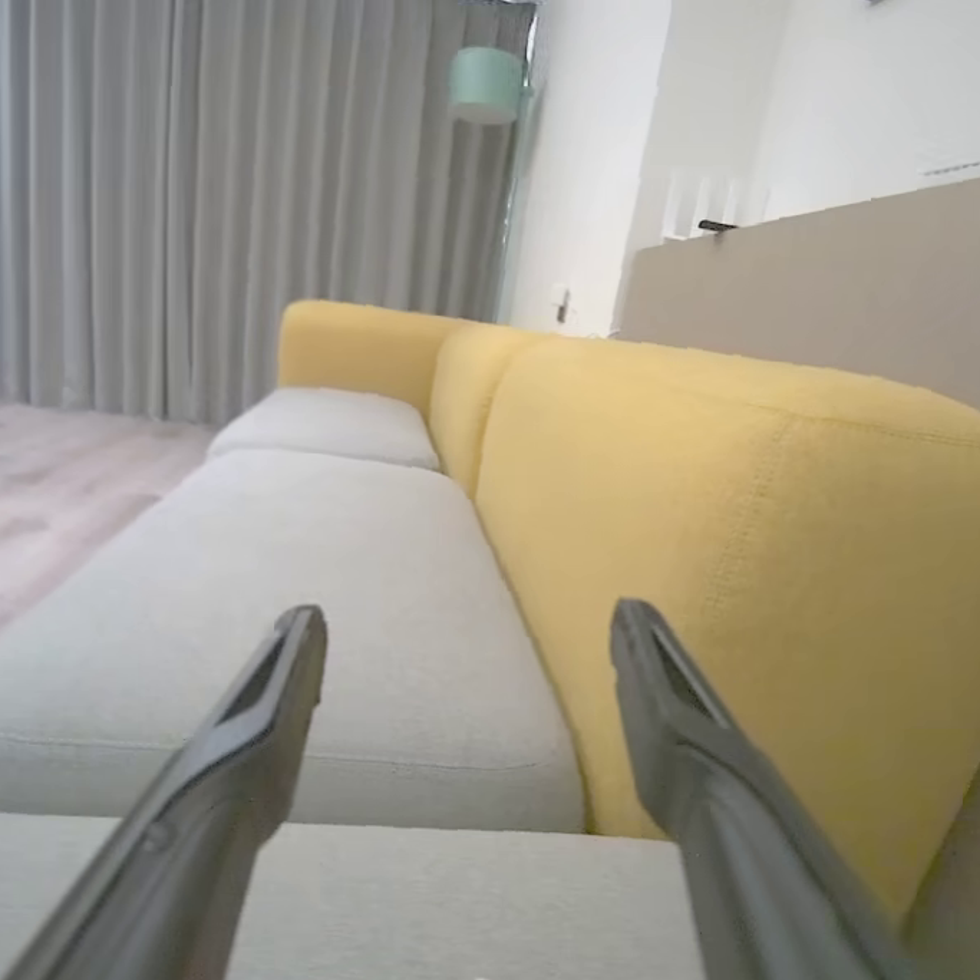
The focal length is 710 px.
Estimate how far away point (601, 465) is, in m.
0.759
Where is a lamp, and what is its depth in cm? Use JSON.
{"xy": [487, 71], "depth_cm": 267.3}
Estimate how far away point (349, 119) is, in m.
3.113
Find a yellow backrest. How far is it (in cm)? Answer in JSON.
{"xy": [818, 508], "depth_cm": 50.2}
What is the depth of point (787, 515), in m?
0.506
